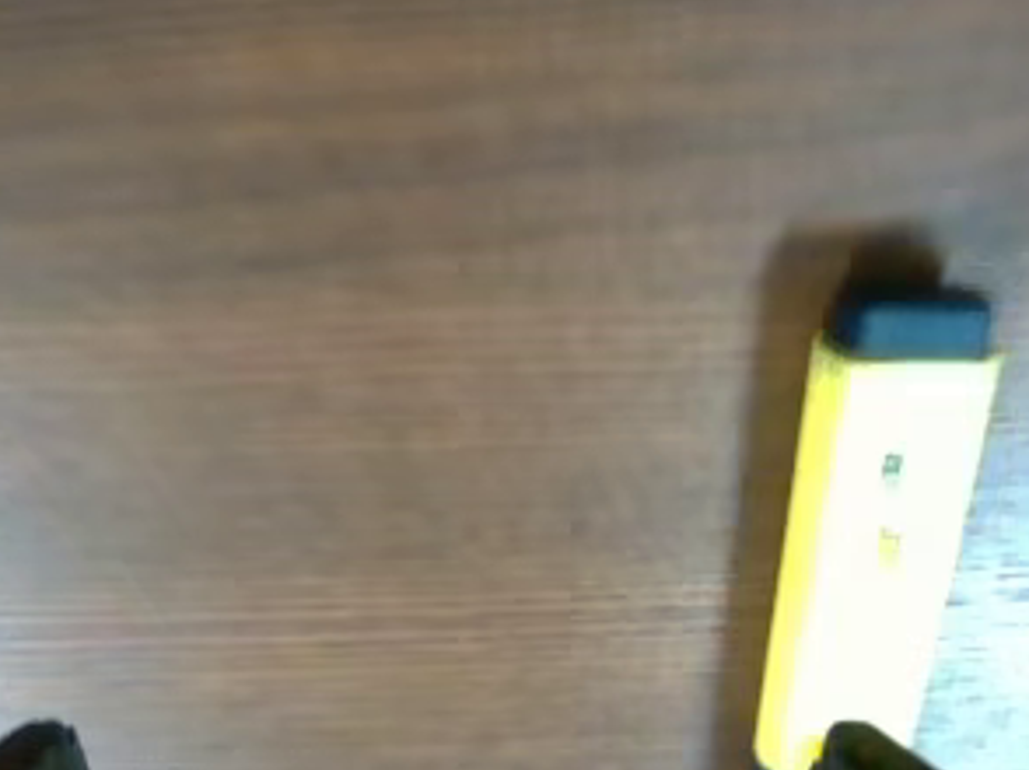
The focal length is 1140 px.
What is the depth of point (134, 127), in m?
0.154
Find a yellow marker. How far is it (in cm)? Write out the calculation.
Location: (904, 365)
Edges: (777, 595), (937, 631)
Apparent size = sqrt((937 - 777)^2 + (631 - 595)^2) = 164 px
Real size ≈ 2.5 cm
Depth = focal length * real size / apparent size = 1140 * 2.5 / 164 = 17.4 cm
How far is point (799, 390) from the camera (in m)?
0.173
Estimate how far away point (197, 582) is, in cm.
18.1
